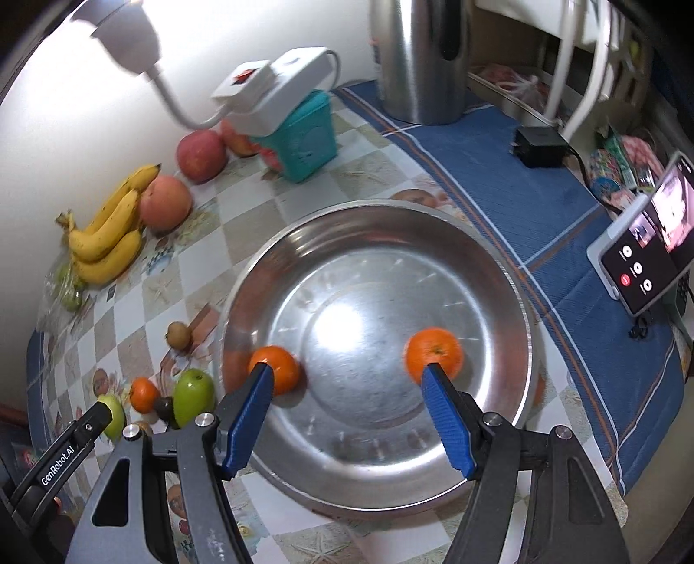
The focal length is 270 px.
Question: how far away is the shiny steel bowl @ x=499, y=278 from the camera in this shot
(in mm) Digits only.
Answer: 174

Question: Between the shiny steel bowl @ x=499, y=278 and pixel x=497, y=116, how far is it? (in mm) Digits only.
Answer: 302

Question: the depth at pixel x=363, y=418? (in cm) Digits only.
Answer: 18.4

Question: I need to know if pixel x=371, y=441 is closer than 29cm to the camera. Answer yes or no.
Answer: Yes.

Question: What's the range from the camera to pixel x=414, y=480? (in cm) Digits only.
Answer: 14.8

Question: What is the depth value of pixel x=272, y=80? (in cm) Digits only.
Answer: 16.0

